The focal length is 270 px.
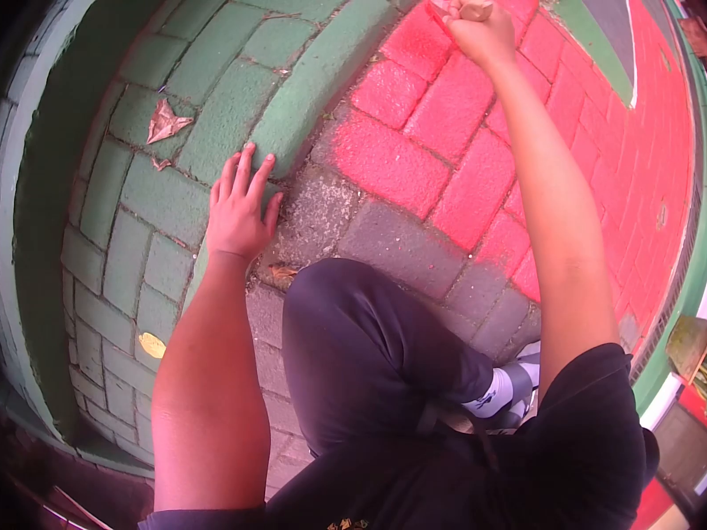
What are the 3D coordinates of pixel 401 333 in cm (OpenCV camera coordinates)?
(6.0, 8.6, 33.2)

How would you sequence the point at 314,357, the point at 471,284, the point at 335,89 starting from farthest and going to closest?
the point at 471,284, the point at 335,89, the point at 314,357

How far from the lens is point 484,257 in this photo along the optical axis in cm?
45.1

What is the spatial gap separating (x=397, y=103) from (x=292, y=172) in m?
0.196

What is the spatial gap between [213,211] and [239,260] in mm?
92

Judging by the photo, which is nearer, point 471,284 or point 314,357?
point 314,357

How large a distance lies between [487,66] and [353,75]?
0.704 feet

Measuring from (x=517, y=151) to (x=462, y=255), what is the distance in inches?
9.27

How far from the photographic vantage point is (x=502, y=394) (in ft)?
1.449

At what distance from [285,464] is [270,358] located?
37.9 cm

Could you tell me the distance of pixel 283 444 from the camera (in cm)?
54.8

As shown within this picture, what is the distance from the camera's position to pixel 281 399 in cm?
50.2

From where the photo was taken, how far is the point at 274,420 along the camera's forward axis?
0.520 metres

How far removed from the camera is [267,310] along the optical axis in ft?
1.461

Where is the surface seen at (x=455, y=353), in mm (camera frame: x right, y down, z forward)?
(162, 142, 397)

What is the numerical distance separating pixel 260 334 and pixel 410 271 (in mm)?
286

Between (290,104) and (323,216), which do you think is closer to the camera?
(290,104)

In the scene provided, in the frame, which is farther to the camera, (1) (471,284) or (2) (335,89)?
(1) (471,284)

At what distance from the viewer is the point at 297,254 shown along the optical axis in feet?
1.418

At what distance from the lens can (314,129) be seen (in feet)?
1.206

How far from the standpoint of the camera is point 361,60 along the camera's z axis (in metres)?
0.338

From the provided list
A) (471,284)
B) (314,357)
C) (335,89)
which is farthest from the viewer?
(471,284)

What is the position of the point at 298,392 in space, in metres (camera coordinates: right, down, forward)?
(-0.079, 0.179, 0.350)
